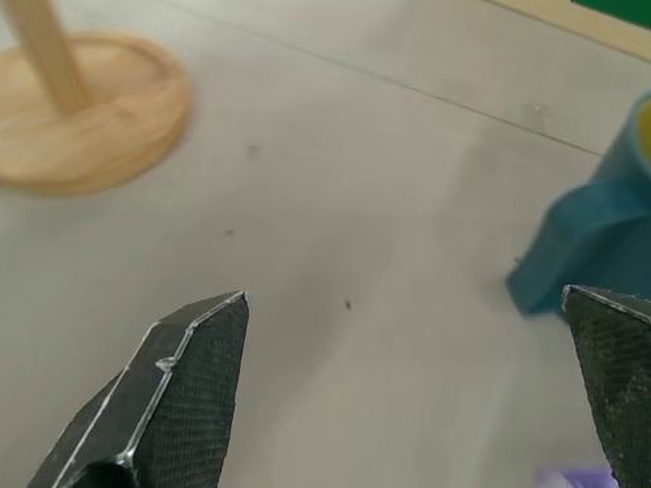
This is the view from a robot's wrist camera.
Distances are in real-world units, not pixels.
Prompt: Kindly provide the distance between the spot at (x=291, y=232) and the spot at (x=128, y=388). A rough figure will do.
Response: 19 cm

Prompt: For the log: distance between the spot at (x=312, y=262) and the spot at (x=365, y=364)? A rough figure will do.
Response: 6 cm

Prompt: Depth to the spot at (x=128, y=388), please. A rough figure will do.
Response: 7 cm

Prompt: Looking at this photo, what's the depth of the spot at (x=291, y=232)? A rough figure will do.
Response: 26 cm

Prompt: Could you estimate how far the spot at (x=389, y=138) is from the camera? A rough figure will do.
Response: 30 cm

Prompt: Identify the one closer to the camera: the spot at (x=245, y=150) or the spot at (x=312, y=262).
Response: the spot at (x=312, y=262)

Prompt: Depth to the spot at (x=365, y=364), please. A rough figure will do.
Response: 22 cm

